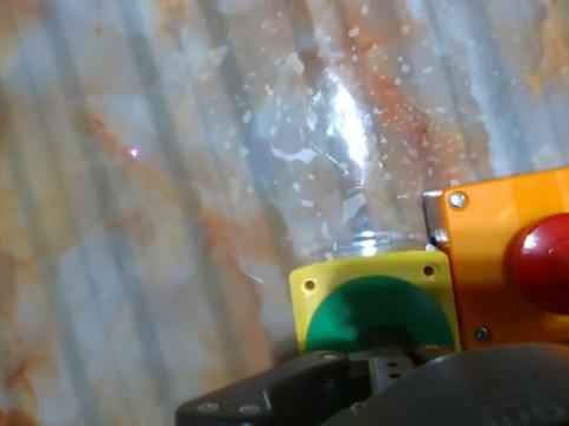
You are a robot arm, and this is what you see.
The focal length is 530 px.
Input: Could you estimate how far the yellow box at (375,304) is from the camera, in cm? Number only.
Output: 21.1
Input: What is the true 3D distance from the yellow box at (375,304) to the orange box at (549,256), in cm? Number only.
Output: 6.9
Input: How far off is the orange box at (549,256) from whoever took this picture, in cm? Number only.
Output: 20.4
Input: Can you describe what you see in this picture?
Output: A black gripper reaches over a yellow square piece with a green round part, beside an orange box with a red button and a shiny, clear area speckled with pale flecks, on a streaky white, grey and rusty-orange surface.
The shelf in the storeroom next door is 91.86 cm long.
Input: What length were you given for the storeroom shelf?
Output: 91.86 cm
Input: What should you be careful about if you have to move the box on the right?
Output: Don't press its red button.
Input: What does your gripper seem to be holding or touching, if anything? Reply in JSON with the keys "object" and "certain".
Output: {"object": "yellow square piece with a green round part", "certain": false}
